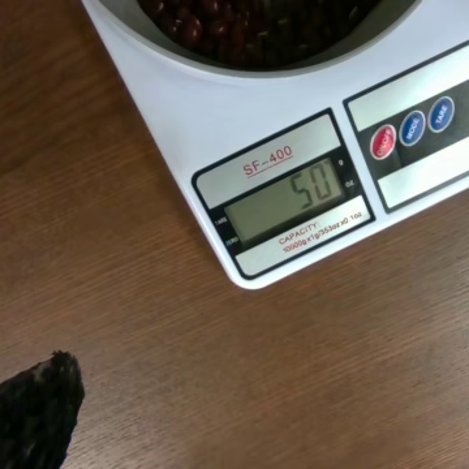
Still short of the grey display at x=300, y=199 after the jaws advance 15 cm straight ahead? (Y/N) N
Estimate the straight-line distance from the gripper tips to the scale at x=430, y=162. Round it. 14 cm
